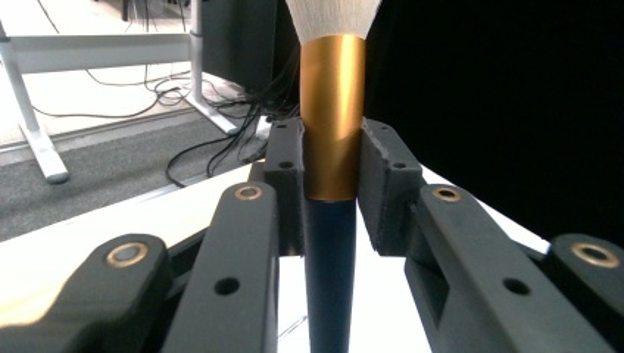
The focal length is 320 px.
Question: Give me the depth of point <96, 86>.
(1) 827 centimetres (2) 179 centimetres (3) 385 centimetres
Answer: 2

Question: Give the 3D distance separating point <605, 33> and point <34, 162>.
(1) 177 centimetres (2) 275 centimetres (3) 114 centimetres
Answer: 1

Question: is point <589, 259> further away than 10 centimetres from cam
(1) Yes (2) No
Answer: 2

